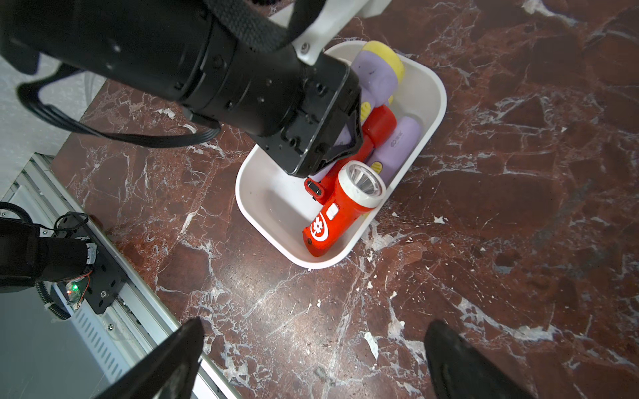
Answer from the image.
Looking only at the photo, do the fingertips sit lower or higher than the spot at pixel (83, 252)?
In the photo, the fingertips appear lower than the spot at pixel (83, 252).

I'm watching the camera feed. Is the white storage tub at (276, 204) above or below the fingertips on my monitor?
In the shot, the white storage tub at (276, 204) is above the fingertips.

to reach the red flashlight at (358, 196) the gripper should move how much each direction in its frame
40 millimetres to the right, 1 millimetre up and 122 millimetres forward from the fingertips.

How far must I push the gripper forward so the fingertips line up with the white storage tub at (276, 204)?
Still 227 millimetres.

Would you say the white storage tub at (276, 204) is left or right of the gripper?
From what I can see, left.

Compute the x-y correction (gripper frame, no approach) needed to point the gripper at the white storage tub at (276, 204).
Aligning the claw with the white storage tub at (276, 204) in the gripper frame takes 54 millimetres to the left and 62 millimetres down.

